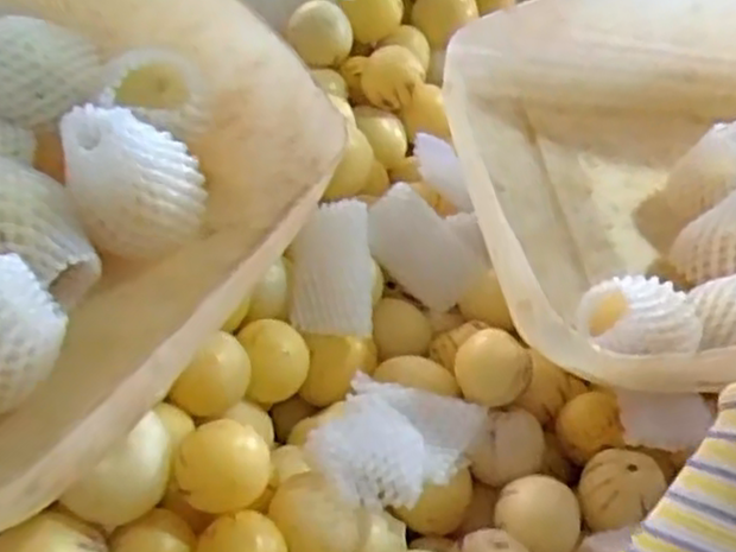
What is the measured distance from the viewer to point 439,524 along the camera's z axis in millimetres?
504

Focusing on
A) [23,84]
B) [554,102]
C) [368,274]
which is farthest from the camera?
[554,102]

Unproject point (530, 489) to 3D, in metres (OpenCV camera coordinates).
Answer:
(0.091, 0.120, 0.499)

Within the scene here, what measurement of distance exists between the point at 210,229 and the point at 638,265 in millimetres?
295

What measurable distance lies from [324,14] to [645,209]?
0.911 ft

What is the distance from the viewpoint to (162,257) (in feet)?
1.49

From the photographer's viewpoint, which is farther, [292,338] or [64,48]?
[292,338]

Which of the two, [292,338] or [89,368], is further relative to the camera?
[292,338]

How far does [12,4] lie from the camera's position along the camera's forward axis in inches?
22.59

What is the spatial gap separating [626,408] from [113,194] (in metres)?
0.31

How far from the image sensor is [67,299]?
416 mm

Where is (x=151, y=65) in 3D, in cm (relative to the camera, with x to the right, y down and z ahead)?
(-11.4, -11.1, 46.7)

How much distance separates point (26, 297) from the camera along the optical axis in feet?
1.20

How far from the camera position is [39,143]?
0.47 m

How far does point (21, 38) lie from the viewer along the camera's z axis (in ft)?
1.50

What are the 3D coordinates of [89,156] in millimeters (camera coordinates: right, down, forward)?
(-132, -57, 420)

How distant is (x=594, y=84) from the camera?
0.68m

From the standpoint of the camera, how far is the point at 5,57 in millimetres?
452

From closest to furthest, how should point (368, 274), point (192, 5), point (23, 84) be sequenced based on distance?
point (23, 84) < point (192, 5) < point (368, 274)

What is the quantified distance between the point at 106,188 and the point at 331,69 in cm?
31.3

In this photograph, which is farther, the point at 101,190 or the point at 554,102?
the point at 554,102

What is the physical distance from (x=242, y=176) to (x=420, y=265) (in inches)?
5.98

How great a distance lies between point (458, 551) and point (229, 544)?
13.3cm
